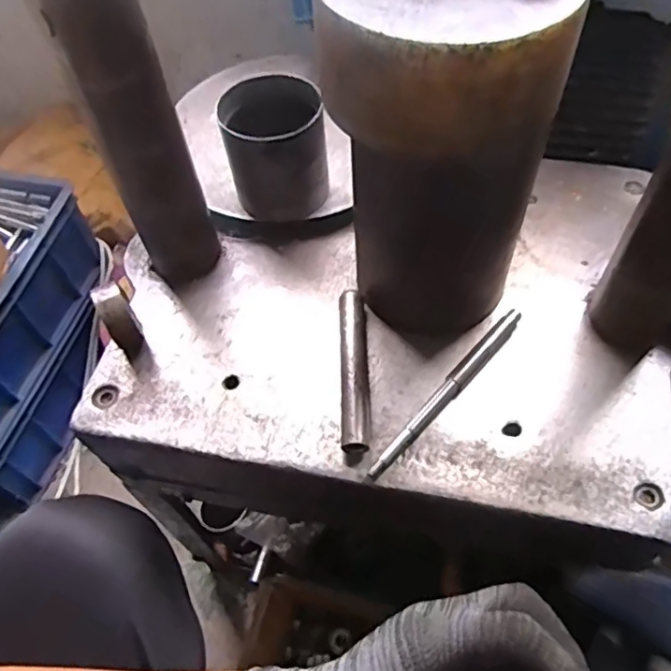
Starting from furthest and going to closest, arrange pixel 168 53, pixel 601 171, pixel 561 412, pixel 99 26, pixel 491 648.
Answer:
pixel 168 53, pixel 601 171, pixel 561 412, pixel 99 26, pixel 491 648

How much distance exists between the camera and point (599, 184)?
57.2 centimetres

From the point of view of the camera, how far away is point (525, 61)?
0.288 metres

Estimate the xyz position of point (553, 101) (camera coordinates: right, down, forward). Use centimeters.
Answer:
(12.7, -13.5, 34.1)

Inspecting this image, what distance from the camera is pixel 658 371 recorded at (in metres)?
0.455

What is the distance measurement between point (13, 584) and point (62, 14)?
1.179 ft

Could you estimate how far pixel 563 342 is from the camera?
1.574 feet

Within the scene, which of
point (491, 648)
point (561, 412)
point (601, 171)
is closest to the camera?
point (491, 648)

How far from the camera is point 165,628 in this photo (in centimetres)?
39.7

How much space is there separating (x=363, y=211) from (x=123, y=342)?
217mm

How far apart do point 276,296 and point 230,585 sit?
0.474m

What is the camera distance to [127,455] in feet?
1.563

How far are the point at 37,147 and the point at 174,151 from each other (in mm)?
811

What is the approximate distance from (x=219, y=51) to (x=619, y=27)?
26.16 inches

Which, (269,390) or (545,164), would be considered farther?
(545,164)

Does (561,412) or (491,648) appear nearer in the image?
(491,648)

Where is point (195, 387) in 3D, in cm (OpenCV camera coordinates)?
(-11.3, 4.3, 47.0)

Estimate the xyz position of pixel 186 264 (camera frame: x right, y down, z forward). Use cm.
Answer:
(-13.0, -6.1, 51.8)

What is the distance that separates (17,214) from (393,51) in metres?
0.711

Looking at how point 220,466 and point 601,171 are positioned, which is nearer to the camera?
point 220,466

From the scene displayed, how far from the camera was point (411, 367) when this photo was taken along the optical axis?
1.541 ft

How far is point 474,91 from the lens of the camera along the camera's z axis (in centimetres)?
29.5

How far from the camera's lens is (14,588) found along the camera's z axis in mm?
385
